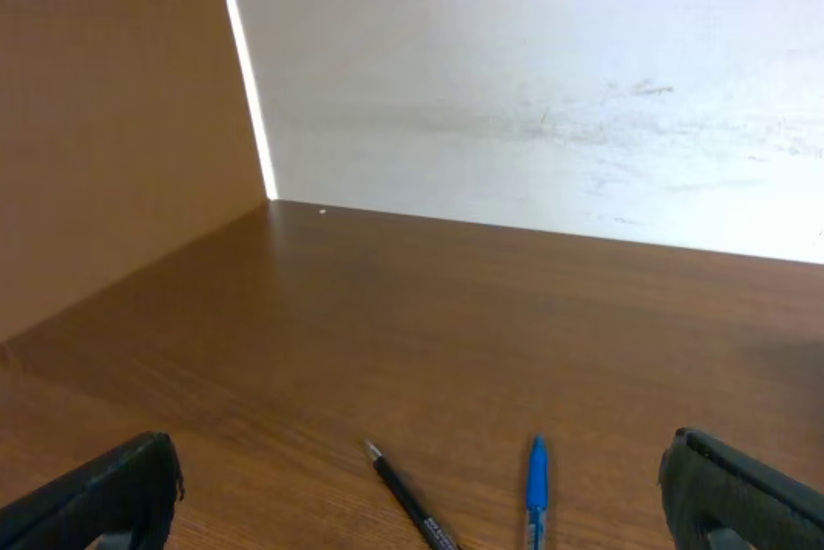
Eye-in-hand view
As pictured, is the blue pen at [539, 453] to the right or the left of the gripper fingers? Right.
Does the gripper overshoot the blue pen at [539, 453] with its fingertips when it advances 270 millimetres in its pointing direction? (Y/N) Y.
So if the blue pen at [539, 453] were to go to where the black pen at [429, 527] is, what's that move in the camera's left/right, up/down and forward/back? Measure in mm. A rough figure will do. Left 67 millimetres, then down 28 millimetres, then back 35 millimetres.
